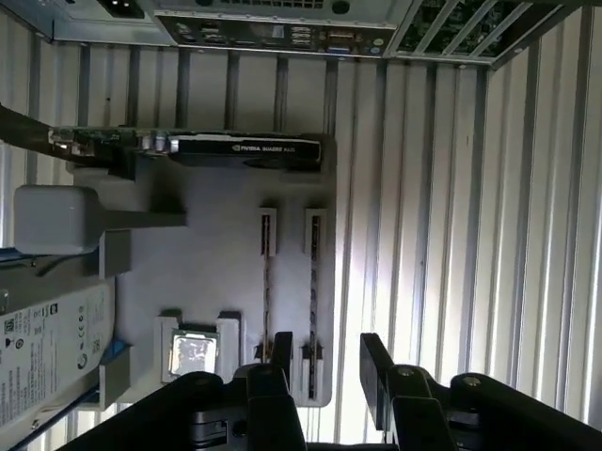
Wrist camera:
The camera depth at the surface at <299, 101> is 11.4 inches.
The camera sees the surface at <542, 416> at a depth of 3.6 inches.
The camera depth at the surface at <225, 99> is 11.5 inches.
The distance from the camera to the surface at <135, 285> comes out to 11.4 inches.
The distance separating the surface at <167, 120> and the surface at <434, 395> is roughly 10.6 inches.
